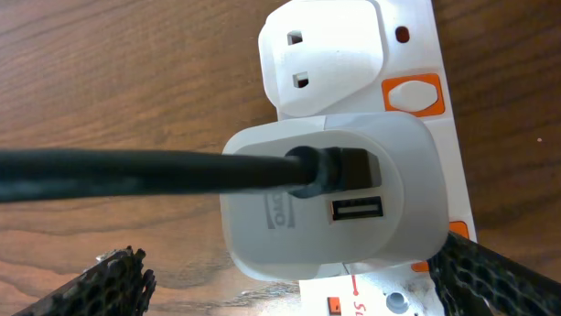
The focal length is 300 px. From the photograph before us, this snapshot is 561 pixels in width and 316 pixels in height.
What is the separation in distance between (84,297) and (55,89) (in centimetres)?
20.2

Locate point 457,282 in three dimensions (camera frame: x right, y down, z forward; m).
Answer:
(0.043, 0.030, 0.072)

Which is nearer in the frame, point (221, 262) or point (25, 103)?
point (221, 262)

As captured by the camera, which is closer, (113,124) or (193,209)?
(193,209)

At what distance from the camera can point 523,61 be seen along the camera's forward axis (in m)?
0.12

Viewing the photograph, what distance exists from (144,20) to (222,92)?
78 millimetres

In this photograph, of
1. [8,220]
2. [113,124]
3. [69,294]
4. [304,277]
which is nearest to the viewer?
[69,294]

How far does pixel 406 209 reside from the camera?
75 millimetres

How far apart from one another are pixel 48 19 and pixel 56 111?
0.07m

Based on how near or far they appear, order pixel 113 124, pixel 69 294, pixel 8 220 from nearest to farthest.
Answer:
pixel 69 294 < pixel 113 124 < pixel 8 220

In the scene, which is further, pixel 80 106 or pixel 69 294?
pixel 80 106

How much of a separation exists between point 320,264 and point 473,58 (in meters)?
0.11

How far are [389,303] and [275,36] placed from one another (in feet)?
0.36

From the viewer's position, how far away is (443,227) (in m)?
0.08

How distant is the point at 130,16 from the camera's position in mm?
190

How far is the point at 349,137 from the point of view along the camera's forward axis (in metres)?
0.08

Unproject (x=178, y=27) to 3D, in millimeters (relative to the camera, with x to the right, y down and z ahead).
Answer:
(-61, -78, 176)

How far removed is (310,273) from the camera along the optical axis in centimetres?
8.5

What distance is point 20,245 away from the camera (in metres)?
0.22

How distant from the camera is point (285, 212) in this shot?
8.5cm

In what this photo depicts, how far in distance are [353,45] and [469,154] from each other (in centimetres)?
6.5

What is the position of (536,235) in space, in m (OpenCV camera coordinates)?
(0.097, 0.029, 0.113)

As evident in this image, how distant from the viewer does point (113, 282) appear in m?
0.08
